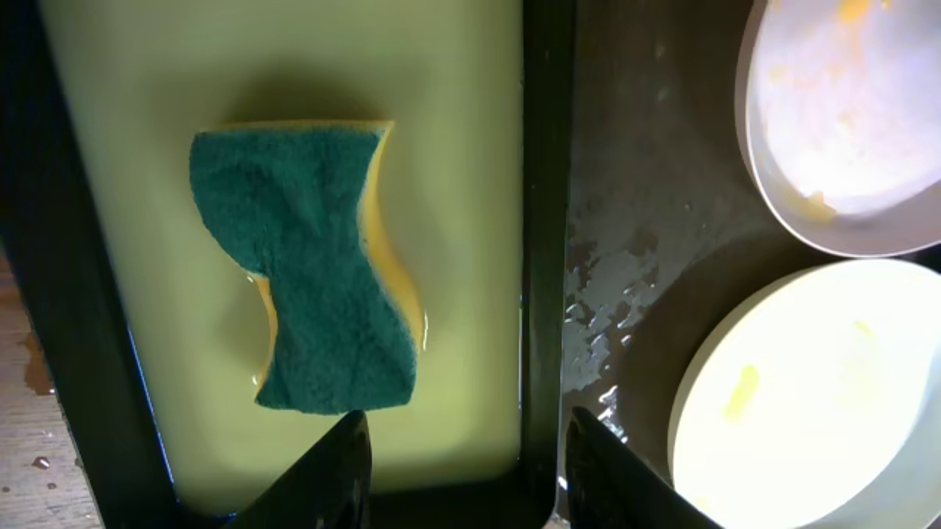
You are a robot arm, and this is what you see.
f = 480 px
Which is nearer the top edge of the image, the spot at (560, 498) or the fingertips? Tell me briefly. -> The fingertips are closer to the top edge than the spot at (560, 498).
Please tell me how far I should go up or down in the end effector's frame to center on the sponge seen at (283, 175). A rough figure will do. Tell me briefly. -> The sponge is 28 millimetres up.
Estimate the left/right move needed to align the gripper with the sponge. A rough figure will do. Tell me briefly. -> Should be 65 millimetres to the left.
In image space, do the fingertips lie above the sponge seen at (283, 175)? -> No.
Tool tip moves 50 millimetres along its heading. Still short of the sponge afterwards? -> yes
